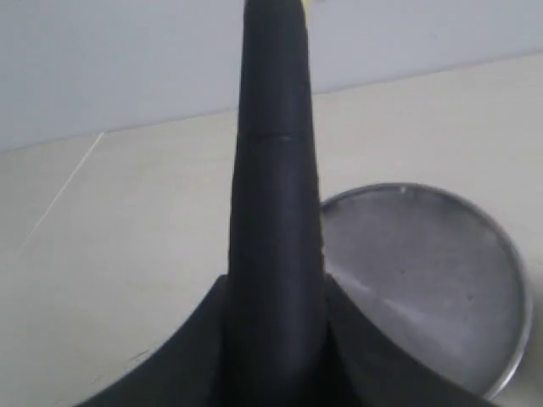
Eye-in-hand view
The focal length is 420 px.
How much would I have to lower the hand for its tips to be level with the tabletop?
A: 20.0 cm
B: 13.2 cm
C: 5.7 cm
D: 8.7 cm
A: 20.0 cm
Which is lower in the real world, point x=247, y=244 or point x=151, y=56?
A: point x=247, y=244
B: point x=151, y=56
B: point x=151, y=56
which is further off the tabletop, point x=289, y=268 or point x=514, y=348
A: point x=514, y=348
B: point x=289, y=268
B: point x=289, y=268
